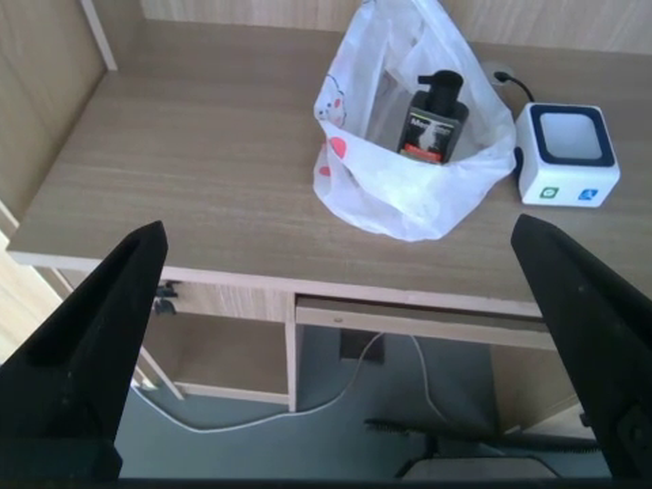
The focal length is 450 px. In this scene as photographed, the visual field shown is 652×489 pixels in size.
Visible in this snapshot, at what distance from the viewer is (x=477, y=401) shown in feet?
3.535

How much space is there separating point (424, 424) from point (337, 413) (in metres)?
0.197

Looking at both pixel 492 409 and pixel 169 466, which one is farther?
pixel 492 409

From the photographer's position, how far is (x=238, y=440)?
3.255 feet

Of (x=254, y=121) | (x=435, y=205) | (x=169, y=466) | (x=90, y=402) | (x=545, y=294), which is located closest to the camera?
(x=90, y=402)

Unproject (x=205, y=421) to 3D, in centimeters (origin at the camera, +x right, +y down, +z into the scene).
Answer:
(-27.5, 40.4, 101.0)

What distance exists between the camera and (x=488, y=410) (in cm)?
106.6

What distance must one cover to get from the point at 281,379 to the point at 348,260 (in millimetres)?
582

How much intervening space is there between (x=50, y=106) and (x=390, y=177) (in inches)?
16.48

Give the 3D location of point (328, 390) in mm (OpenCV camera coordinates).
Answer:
(2, 344, 1067)

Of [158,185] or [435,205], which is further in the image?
[158,185]

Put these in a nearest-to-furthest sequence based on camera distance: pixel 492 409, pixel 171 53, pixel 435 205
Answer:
pixel 435 205 < pixel 171 53 < pixel 492 409

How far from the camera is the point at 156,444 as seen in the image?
976 mm

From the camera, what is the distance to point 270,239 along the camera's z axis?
0.480m

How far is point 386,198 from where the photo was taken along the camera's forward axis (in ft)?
1.497

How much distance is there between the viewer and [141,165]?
0.530 meters

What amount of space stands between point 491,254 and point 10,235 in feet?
1.778

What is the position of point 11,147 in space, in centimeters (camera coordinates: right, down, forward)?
(-34.7, -10.7, 47.7)

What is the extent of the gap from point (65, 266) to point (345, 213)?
0.985 ft

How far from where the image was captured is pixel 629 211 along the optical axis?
540mm

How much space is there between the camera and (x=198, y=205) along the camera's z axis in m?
0.500

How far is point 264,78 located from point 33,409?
631 millimetres

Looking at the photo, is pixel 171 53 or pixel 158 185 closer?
pixel 158 185
